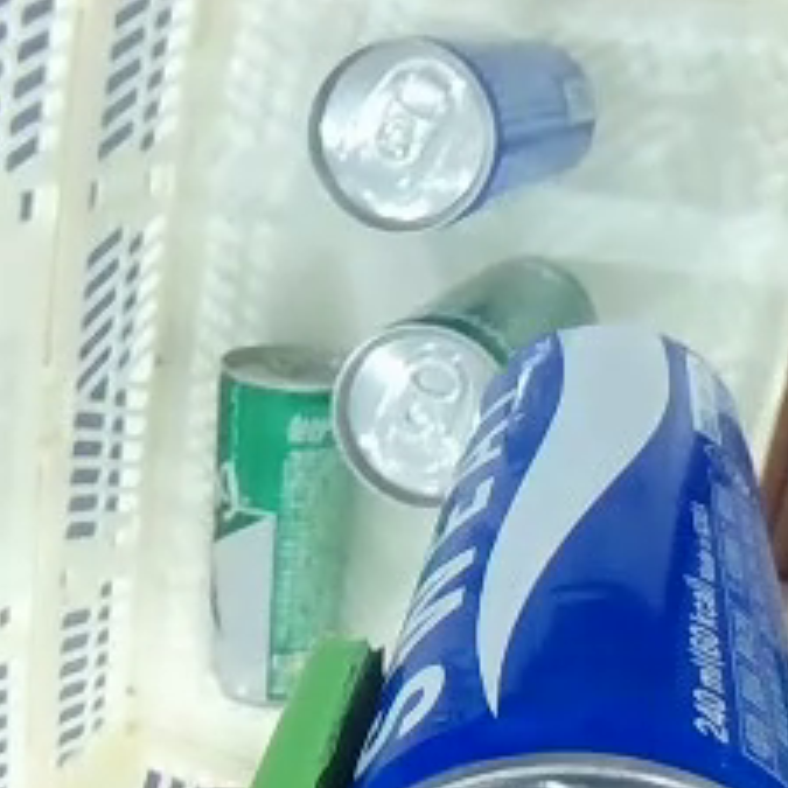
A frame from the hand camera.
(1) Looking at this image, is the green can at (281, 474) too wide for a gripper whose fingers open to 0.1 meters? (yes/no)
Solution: No
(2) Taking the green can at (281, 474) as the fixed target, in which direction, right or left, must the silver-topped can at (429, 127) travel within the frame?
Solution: Left
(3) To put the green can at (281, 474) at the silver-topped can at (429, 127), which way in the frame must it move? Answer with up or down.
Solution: Up
